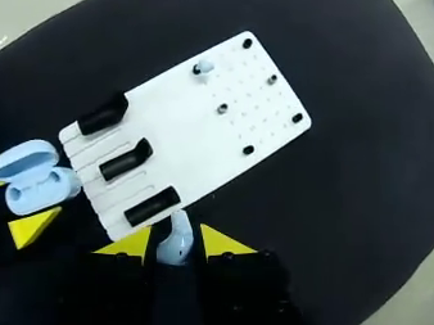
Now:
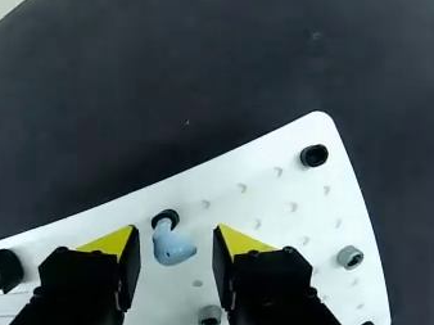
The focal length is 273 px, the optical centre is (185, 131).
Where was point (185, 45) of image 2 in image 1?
[194, 12]
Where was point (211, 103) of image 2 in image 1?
[208, 32]
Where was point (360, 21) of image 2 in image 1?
[265, 1]
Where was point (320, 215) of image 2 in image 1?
[257, 66]
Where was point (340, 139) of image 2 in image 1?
[260, 40]
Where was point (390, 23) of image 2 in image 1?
[281, 0]
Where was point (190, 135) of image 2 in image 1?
[202, 43]
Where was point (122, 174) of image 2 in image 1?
[175, 59]
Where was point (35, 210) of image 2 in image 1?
[128, 83]
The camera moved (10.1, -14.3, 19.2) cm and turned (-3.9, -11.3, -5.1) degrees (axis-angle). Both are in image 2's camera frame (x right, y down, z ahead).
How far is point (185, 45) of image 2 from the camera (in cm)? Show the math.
Match in image 1: (194, 12)
Lens distortion: too large to triangulate
Depth by eye ≈ 15.6 cm
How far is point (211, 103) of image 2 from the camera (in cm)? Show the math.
Match in image 1: (208, 32)
Lens distortion: too large to triangulate
Depth by eye ≈ 14.9 cm
